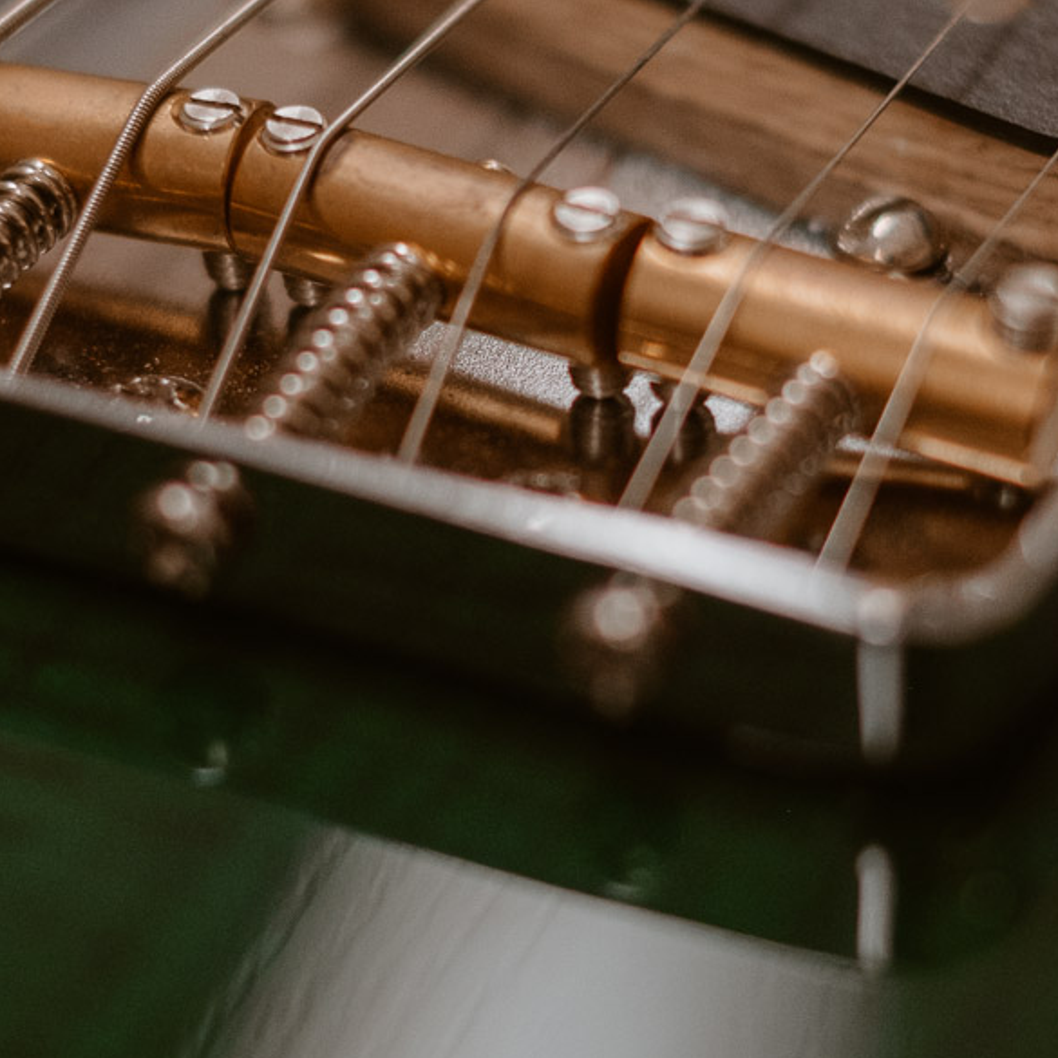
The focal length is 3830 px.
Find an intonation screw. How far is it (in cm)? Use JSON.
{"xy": [720, 507], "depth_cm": 18.0}
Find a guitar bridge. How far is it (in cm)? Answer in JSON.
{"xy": [547, 259], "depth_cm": 19.7}
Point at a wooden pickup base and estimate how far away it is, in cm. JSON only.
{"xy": [784, 109], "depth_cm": 22.4}
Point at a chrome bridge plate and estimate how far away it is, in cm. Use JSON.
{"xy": [507, 406], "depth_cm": 20.1}
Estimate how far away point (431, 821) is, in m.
0.18
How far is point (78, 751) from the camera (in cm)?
18.8
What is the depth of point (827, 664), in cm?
17.7
